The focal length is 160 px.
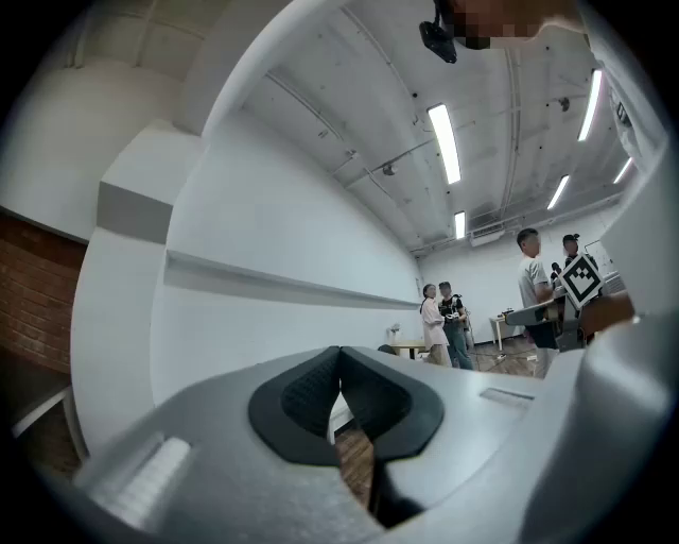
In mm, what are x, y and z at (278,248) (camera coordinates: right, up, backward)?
(-444, 157, -1124)

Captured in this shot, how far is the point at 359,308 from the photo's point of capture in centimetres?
202.5

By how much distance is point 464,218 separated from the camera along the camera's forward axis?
2701 millimetres

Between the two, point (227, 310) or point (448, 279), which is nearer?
point (227, 310)

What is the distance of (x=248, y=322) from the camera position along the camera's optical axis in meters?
0.97

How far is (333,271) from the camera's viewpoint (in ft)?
5.08

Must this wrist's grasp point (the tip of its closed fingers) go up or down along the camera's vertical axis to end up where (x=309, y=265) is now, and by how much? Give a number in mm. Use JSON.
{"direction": "up", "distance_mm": 90}

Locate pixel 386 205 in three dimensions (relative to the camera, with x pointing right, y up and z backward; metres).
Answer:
(0.890, 1.197, -2.808)

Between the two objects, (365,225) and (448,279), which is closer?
(365,225)

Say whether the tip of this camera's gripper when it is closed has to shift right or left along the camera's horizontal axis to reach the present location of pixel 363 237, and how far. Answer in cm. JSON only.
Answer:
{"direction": "right", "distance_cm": 34.8}

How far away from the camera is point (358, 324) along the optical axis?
1.91 m

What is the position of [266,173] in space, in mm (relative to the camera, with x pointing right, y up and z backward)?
(-625, 830, -1195)

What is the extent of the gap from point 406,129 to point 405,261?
9.673 ft

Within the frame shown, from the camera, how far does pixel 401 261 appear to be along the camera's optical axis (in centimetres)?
357.9

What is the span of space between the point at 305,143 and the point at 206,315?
2.03 meters

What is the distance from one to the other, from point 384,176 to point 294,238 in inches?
81.76

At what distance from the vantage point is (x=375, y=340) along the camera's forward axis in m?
2.12

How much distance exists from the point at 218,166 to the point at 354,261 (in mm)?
1622

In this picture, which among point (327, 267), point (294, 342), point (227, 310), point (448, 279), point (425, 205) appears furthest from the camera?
point (448, 279)

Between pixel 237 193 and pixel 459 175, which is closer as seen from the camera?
pixel 237 193

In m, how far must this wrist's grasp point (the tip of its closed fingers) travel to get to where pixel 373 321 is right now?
2.29

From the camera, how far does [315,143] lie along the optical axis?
1.65 metres

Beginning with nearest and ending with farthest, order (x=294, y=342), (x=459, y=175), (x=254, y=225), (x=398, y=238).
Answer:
(x=254, y=225) < (x=294, y=342) < (x=459, y=175) < (x=398, y=238)

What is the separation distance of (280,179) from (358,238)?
1232 millimetres

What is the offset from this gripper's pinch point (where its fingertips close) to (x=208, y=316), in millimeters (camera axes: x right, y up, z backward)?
(-790, -226, -671)

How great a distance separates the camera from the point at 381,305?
254.7cm

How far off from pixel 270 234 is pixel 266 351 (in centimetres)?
83.9
